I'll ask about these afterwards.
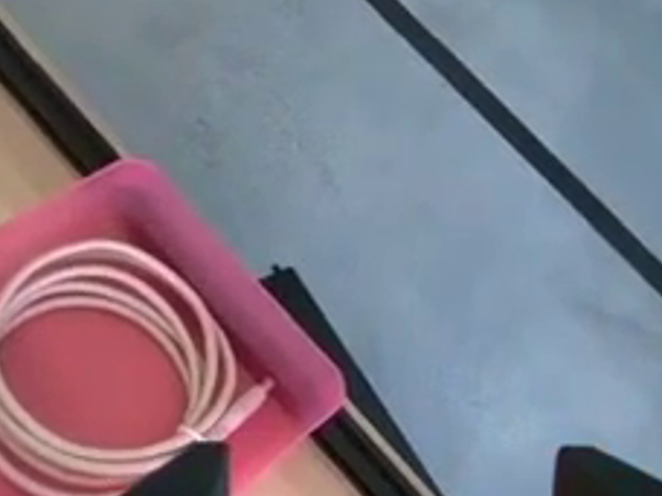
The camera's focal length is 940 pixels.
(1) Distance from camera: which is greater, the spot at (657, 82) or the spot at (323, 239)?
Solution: the spot at (657, 82)
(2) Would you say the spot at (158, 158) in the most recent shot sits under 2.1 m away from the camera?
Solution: yes
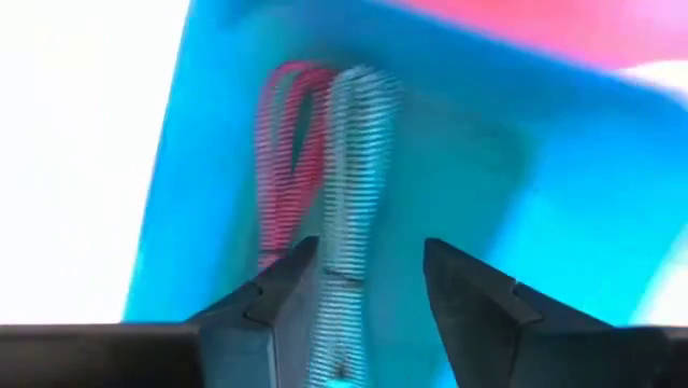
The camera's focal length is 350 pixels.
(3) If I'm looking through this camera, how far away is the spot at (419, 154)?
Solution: 0.14 m
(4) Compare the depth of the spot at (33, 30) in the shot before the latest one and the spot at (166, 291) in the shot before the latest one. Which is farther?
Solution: the spot at (33, 30) in the shot before the latest one
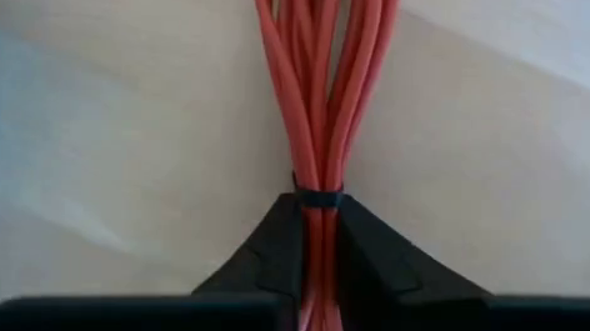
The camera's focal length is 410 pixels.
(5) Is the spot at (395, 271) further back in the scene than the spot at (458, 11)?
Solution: no
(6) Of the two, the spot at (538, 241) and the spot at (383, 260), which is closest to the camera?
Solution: the spot at (383, 260)
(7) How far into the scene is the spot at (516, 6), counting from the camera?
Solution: 0.11 m
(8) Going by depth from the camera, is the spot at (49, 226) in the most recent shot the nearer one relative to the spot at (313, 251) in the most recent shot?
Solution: no
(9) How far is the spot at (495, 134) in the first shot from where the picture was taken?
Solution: 2.01 m
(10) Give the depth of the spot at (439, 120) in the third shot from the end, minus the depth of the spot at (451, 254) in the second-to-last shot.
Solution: 1.89 m
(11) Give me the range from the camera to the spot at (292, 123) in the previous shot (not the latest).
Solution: 0.14 m
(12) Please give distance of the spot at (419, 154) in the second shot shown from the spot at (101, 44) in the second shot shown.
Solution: 0.14 m
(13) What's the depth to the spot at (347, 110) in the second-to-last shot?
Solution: 0.13 m
